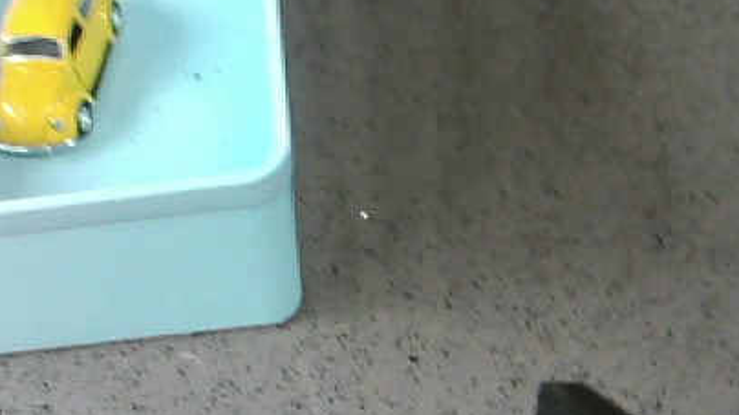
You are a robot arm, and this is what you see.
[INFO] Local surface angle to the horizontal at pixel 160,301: 86 degrees
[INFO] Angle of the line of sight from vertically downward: 36 degrees
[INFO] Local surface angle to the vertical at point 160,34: 88 degrees
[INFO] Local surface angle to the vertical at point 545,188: 90 degrees
